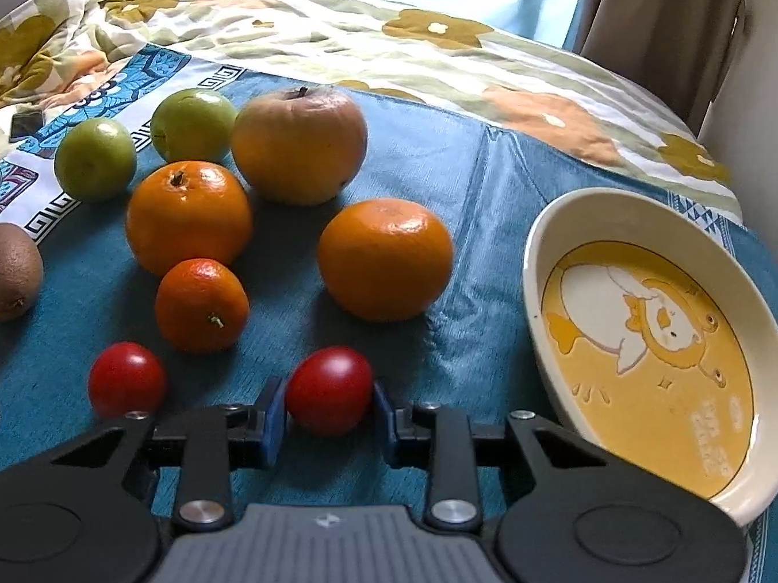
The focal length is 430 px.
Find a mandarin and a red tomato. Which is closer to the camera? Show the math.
Mandarin: at (385, 255), depth ≈ 16.9 cm
Red tomato: at (328, 393), depth ≈ 13.2 cm
Comparison: 13.2 < 16.9
Closer: red tomato
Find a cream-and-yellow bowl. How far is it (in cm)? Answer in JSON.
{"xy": [657, 340], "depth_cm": 18.2}
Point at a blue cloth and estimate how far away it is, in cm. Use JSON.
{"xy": [487, 180], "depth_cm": 26.6}
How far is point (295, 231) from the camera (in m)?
0.231
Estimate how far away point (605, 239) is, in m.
0.222
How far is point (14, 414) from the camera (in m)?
0.156
